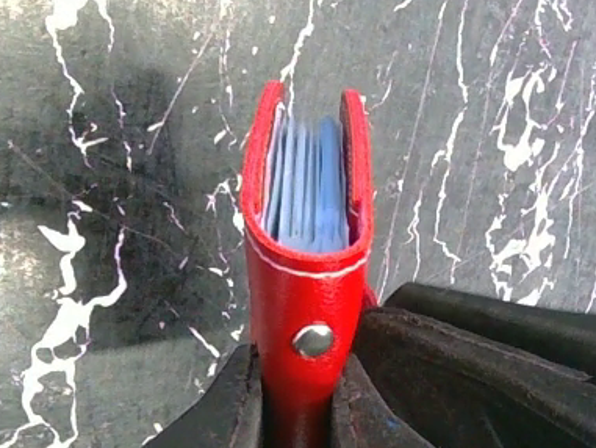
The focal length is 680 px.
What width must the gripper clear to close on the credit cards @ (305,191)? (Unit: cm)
1.3 cm
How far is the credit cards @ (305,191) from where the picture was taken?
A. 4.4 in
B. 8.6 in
A
